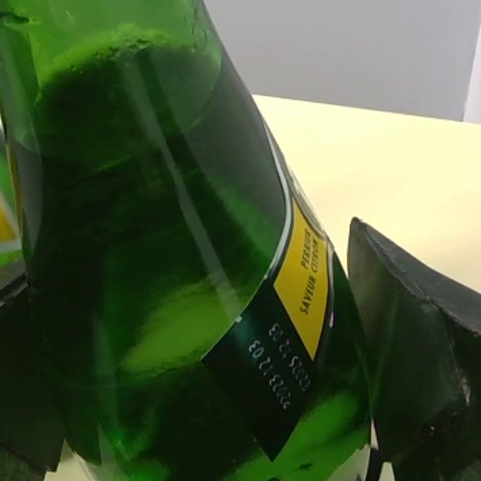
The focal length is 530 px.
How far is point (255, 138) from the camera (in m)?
0.079
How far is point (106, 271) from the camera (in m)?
0.073
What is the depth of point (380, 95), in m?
0.506
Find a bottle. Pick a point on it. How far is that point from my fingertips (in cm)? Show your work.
Where the fingertips would meet: at (222, 234), depth ≈ 14.9 cm
Bottle: at (197, 316), depth ≈ 7.3 cm
Ahead = object depth - fingertip depth = 7.3 - 14.9 = -7.6 cm
Right of the fingertips ≈ -0.1 cm
Down from the fingertips ≈ 0.2 cm
Straight-line distance = √(ahead² + right² + down²) = √((-7.6)² + (-0.1)² + 0.2²) = 7.6 cm
